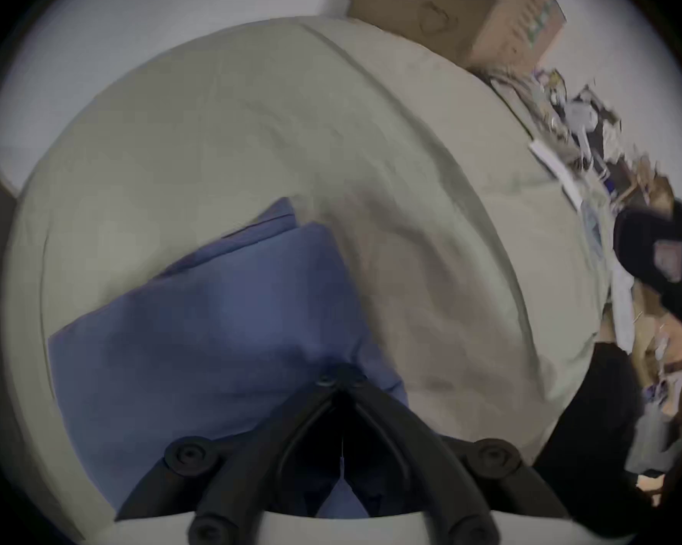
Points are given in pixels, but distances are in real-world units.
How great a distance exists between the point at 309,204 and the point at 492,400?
189mm

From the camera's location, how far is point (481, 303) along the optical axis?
131 mm

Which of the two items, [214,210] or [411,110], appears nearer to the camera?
[214,210]

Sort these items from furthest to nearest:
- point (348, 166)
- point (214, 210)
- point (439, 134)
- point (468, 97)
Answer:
point (468, 97)
point (439, 134)
point (348, 166)
point (214, 210)

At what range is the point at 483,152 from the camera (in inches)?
7.03

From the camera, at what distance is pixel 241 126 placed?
0.148 m

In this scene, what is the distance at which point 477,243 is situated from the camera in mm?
141

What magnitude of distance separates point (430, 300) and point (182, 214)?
0.173 meters

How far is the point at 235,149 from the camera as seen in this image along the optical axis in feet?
0.459

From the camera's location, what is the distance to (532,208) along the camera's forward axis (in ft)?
0.544

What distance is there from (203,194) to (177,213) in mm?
23

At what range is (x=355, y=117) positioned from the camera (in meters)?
0.164

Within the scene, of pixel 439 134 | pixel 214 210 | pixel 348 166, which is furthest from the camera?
pixel 439 134

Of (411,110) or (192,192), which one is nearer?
(192,192)

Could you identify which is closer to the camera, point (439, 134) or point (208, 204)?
point (208, 204)

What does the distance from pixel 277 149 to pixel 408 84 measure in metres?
0.213

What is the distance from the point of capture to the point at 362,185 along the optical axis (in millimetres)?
142

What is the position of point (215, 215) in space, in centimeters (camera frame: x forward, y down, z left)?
(12.3, -3.7, 8.1)

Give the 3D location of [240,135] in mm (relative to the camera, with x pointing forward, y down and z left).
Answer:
(145, -113, 83)

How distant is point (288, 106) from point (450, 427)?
0.295m

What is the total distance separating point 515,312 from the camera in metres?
0.133

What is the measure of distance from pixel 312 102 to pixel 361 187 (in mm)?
116

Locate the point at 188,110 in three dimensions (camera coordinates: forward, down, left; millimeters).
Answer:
(153, -176, 167)
